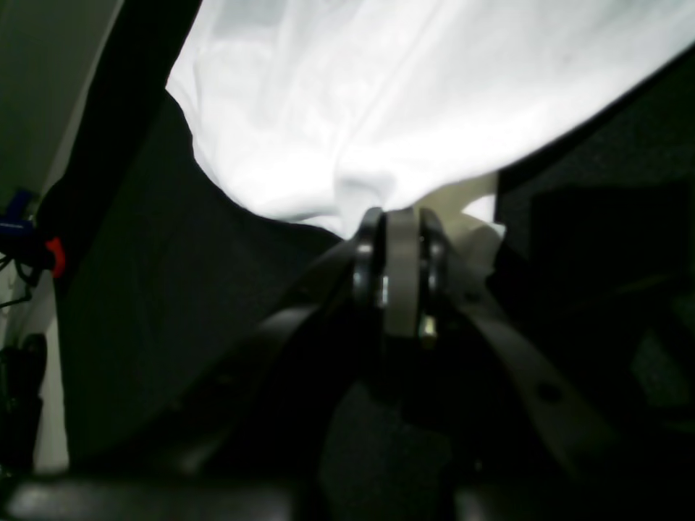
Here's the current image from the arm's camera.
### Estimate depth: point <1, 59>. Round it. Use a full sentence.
Along the camera's viewing axis, point <1, 59> is 52 cm out.

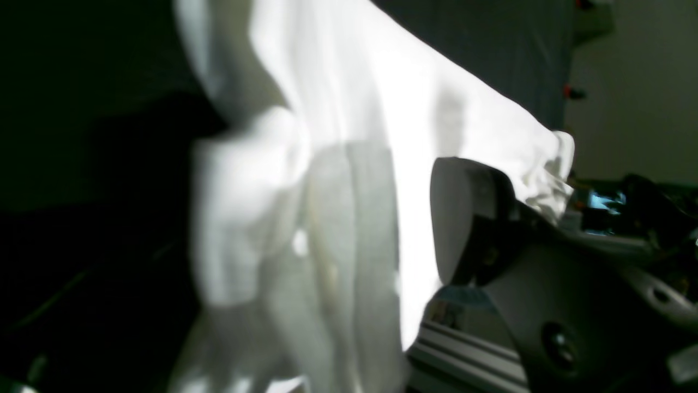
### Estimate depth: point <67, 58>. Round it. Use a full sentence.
Along the camera's viewing axis, point <67, 58> is 7 cm out.

